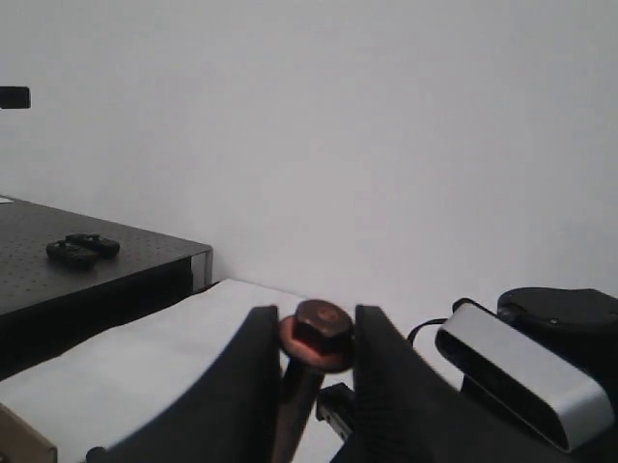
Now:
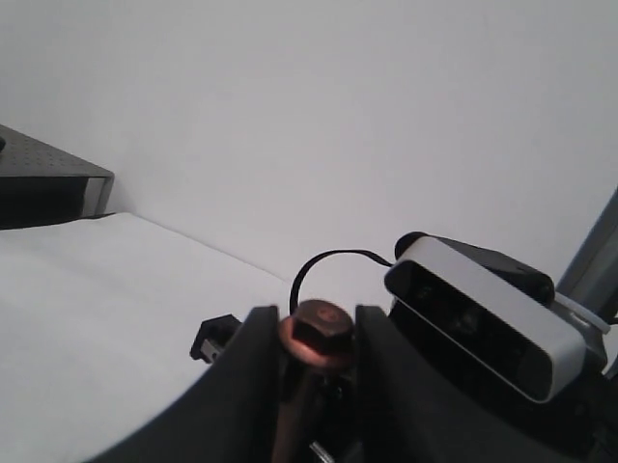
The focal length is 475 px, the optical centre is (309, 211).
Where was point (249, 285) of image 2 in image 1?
hidden
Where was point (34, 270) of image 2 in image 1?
[153, 358]
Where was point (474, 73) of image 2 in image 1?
[519, 77]
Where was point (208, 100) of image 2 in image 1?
[273, 165]
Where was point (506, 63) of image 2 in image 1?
[550, 58]
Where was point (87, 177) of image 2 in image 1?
[190, 257]
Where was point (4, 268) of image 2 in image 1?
[130, 361]
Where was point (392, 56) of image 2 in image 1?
[430, 82]
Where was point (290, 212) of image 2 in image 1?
[368, 251]
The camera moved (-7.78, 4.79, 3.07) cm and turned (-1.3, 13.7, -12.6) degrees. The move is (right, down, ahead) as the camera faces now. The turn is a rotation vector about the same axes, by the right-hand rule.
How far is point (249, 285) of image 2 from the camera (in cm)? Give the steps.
Same point in image 1: hidden, so can't triangulate
Estimated depth ≈ 72.4 cm
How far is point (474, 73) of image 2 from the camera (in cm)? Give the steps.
Same point in image 1: (519, 77)
Lens distortion: small
Without the rotation = (519, 77) rotated by (1.3, -13.7, 12.6) degrees = (418, 110)
Disparity in x = 418 − 474 = -56 px
Pixels from centre = 418 − 309 = 109 px
Depth = (focal length × move right − pixels from centre × move ahead) ÷ disparity = (475 × (-7.78) − 109 × 3.07) ÷ (-56) = (-3695.5 − 334.63) ÷ (-56) = -4030.13 ÷ (-56) = 72.0 cm
